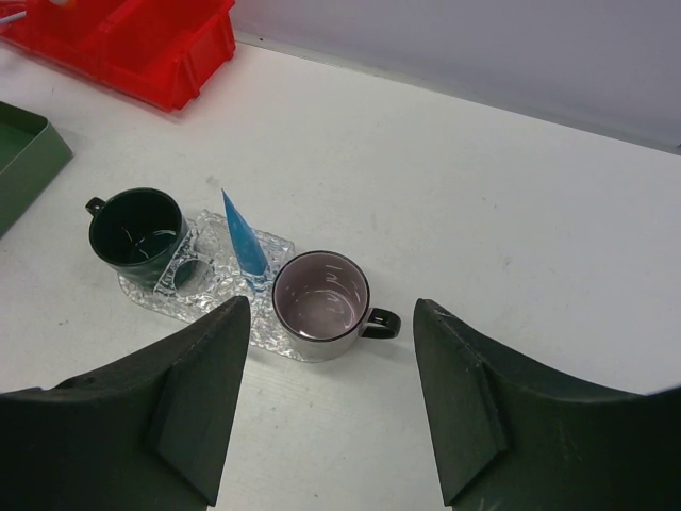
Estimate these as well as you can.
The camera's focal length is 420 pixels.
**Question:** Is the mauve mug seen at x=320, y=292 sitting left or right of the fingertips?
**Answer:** left

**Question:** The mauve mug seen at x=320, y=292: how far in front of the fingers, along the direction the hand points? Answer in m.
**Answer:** 0.184 m

